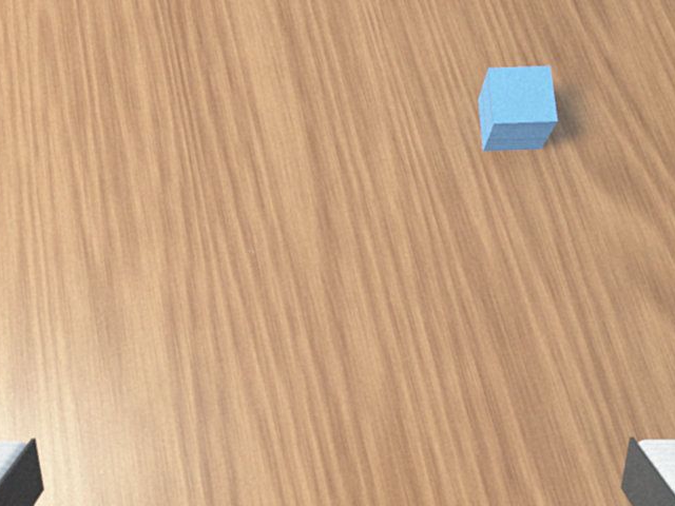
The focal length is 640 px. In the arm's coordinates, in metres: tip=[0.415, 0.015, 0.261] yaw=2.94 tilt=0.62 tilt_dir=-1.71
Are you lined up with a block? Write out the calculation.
Block: at (517, 108)
Spot straight below the gripper: (357, 451)
Error right in the image ≈ 0.090 m
Error up in the image ≈ 0.182 m
Image right, in the arm's axes = (cos(yaw), sin(yaw)) = (cos(2.94), sin(2.94)) = (-0.980, 0.200)
Image up, in the arm's axes = (-sin(yaw), cos(yaw)) = (-0.200, -0.980)
Move = error right * image right + error up * image up = 0.090 * (-0.980, 0.200) + 0.182 * (-0.200, -0.980) = (-0.125, -0.160) m
Target = tip + move = (0.415, 0.015) + (-0.125, -0.160) = (0.290, -0.145) m
Length of the move = sqrt((-0.125)^2 + (-0.160)^2) = 0.203 m
Lined up (within 0.02 m)? 0.203 >= 0.02, so no
